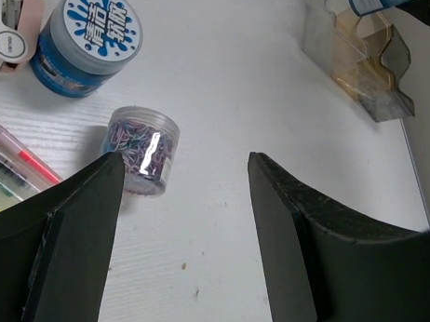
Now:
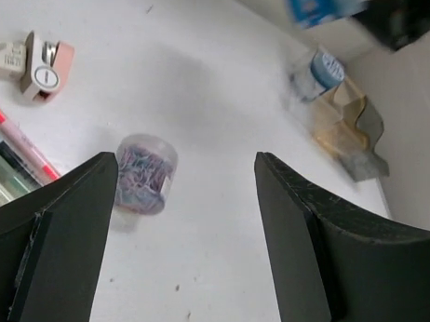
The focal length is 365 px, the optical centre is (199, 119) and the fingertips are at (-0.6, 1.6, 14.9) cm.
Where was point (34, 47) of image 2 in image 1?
out of view
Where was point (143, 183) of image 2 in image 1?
[139, 166]
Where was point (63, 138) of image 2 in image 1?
[41, 114]
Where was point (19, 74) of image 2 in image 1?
out of view
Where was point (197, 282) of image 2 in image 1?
[205, 257]
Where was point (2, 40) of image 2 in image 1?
out of view
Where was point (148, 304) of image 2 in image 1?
[152, 288]
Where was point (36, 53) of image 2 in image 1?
out of view
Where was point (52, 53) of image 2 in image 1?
[16, 11]
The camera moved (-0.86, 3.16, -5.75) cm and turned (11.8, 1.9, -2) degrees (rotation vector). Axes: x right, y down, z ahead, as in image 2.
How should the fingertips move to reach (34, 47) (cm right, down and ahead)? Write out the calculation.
In image 1: out of view, so can't triangulate
Estimated depth: about 31.6 cm
Right of the camera = (x - centre x) * depth / focal length = (34 - 199) * 31.6 / 365 = -14.3 cm
Down from the camera = (y - centre y) * depth / focal length = (47 - 119) * 31.6 / 365 = -6.2 cm
From the fingertips = (right, down, depth) - fingertips = (-14.3, -6.2, 31.6) - (-0.6, 1.6, 14.9) = (-13.7, -7.8, 16.7) cm
Between the fingers? no
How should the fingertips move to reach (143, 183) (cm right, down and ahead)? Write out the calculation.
In image 1: (139, 166)
Lens distortion: small
Corrected for the turn = (139, 166) rotated by (-11.8, -1.9, 2) degrees = (120, 244)
Parallax in y = 244 - 183 = 61 px
Pixels from centre = 244 - 119 = 125 px
Depth = (focal length * move down - pixels from centre * move ahead) / parallax = (365 * 3.16 - 125 * (-5.75)) / 61 = (1153.4 - (-718.75)) / 61 = 1872.15 / 61 = 30.7 cm
Right of the camera = (x - centre x) * depth / focal length = (143 - 199) * 30.7 / 365 = -4.7 cm
Down from the camera = (y - centre y) * depth / focal length = (183 - 119) * 30.7 / 365 = 5.4 cm
From the fingertips = (right, down, depth) - fingertips = (-4.7, 5.4, 30.7) - (-0.6, 1.6, 14.9) = (-4.1, 3.8, 15.8) cm
Between the fingers? no
